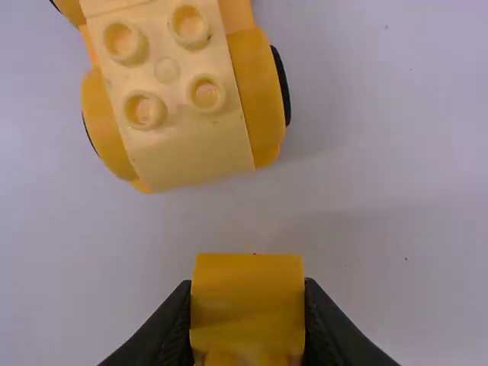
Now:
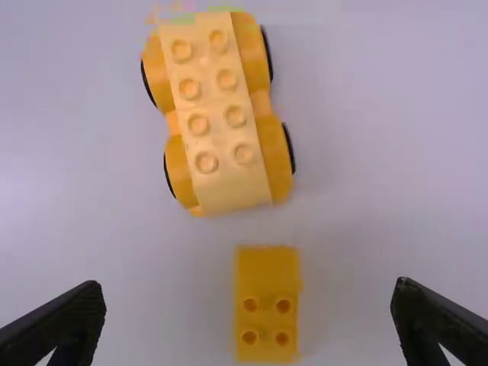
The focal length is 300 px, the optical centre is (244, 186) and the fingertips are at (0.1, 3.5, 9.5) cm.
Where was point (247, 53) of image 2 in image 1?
out of view
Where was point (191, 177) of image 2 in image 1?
[120, 136]
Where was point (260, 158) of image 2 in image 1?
[236, 100]
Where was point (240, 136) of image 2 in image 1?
[202, 64]
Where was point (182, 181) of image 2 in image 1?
[110, 142]
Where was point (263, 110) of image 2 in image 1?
[239, 18]
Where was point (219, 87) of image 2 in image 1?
out of view
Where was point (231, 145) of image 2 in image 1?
[187, 79]
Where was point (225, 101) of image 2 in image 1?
[171, 0]
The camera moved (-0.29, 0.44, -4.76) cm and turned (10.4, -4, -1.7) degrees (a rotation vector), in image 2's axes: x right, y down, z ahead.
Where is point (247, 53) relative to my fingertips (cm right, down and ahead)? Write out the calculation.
Same point in image 1: out of view, so can't triangulate
Depth ≈ 12.9 cm
Right of the camera = (x − centre x) × depth ÷ focal length = (247 − 244) × 12.9 ÷ 300 = 0.1 cm
Down from the camera = (y − centre y) × depth ÷ focal length = (53 − 186) × 12.9 ÷ 300 = -5.7 cm
Offset = (right, down, depth) − fingertips = (0.1, -5.7, 12.9) − (0.1, 3.5, 9.5) = (0.0, -9.2, 3.4) cm
Between the fingers? no
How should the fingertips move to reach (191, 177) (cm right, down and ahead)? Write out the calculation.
Same point in image 1: (120, 136)
Lens distortion: small
Without the rotation = (120, 136) rotated by (-10.4, 4, 1.7) degrees = (146, 188)
Parallax in x = 146 − 191 = -45 px
Pixels from centre = 146 − 244 = -98 px
Depth = (focal length × move right − pixels from centre × move ahead) ÷ parallax = (300 × (-0.29) − (-98) × (-4.76)) ÷ (-45) = (-87 − 466.48) ÷ (-45) = -553.48 ÷ (-45) = 12.3 cm
Right of the camera = (x − centre x) × depth ÷ focal length = (191 − 244) × 12.3 ÷ 300 = -2.2 cm
Down from the camera = (y − centre y) × depth ÷ focal length = (177 − 186) × 12.3 ÷ 300 = -0.4 cm
Offset = (right, down, depth) − fingertips = (-2.2, -0.4, 12.3) − (0.1, 3.5, 9.5) = (-2.3, -3.9, 2.8) cm
Between the fingers? no
